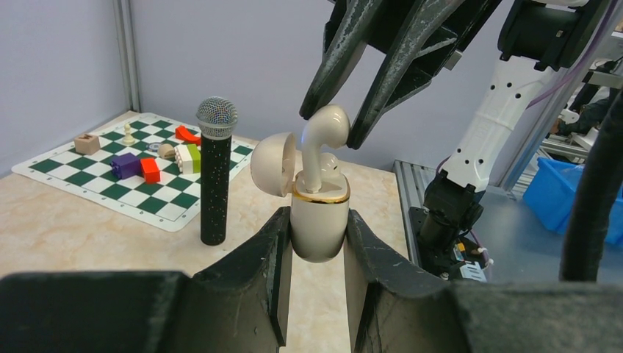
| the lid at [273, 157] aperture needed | 1.6 centimetres |
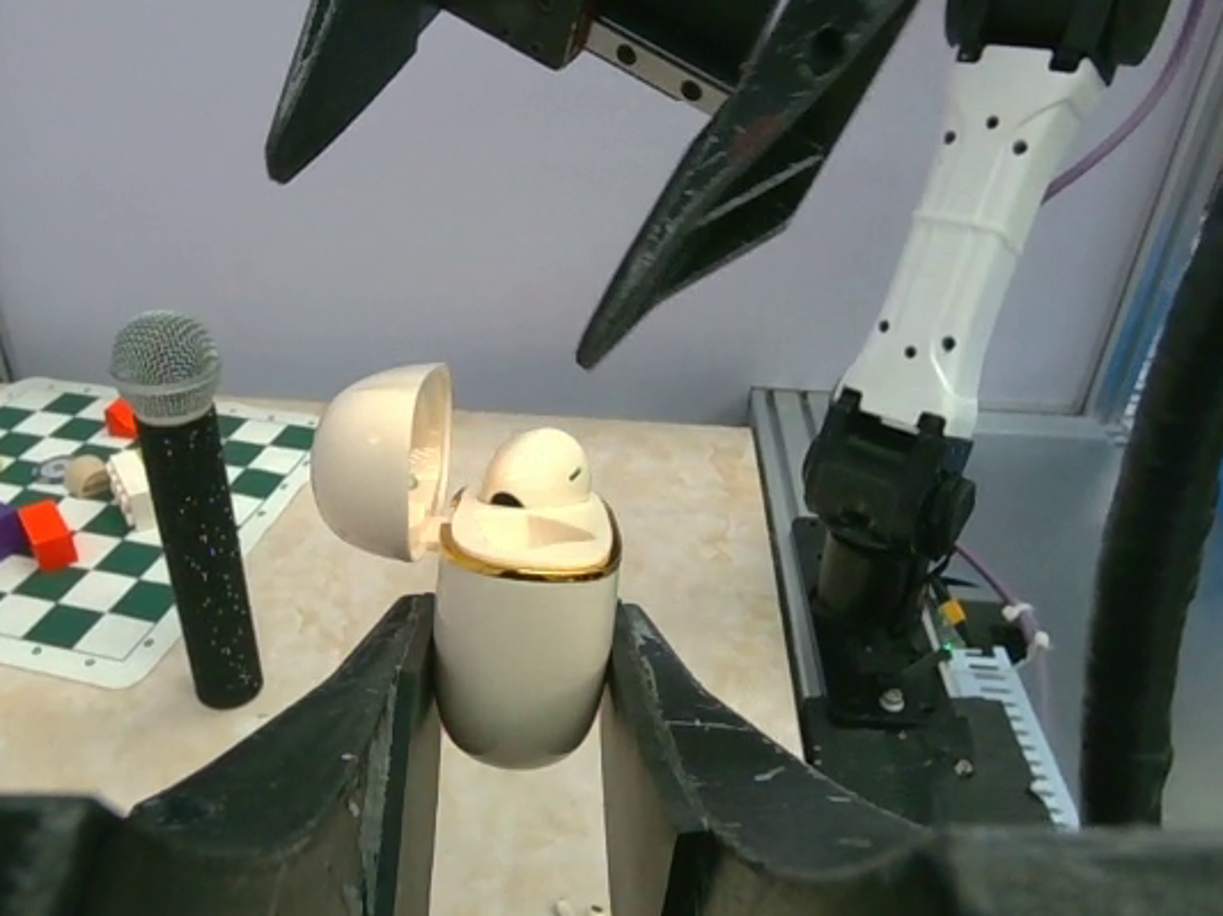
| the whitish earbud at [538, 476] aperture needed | 1.2 centimetres |
